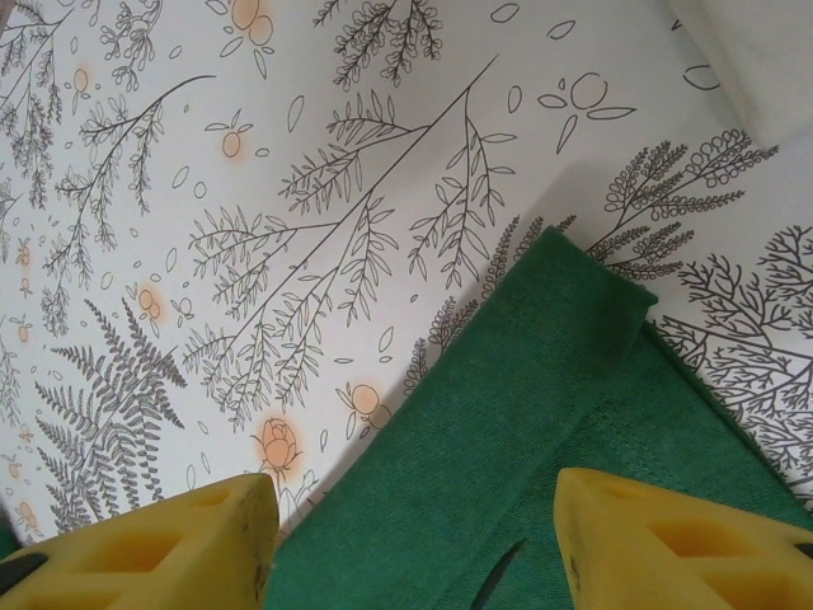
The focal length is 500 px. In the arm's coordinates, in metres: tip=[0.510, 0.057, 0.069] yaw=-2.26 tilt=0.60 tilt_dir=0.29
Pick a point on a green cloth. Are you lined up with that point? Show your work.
Green cloth: pixel (557, 380)
Going straight down, the gripper lands at: (491, 425)
Gap right in the picture ~ 0.016 m
Gap up in the picture ~ 0.013 m
Picture right, in the arm's axes = (cos(yaw), sin(yaw)) = (cos(-2.26), sin(-2.26)) = (-0.636, -0.772)
Picture up, in the arm's axes = (-sin(yaw), cos(yaw)) = (0.772, -0.636)
Move = gap right * picture right + gap up * picture up = 0.016 * (-0.636, -0.772) + 0.013 * (0.772, -0.636) = (0.000, -0.021) m
New position = tip + move = (0.510, 0.057) + (0.000, -0.021) = (0.510, 0.036) m
Distance to move = sqrt(0.000**2 + (-0.021)**2) = 0.021 m
Lined up (within 0.02 m)? 0.021 >= 0.02, so no
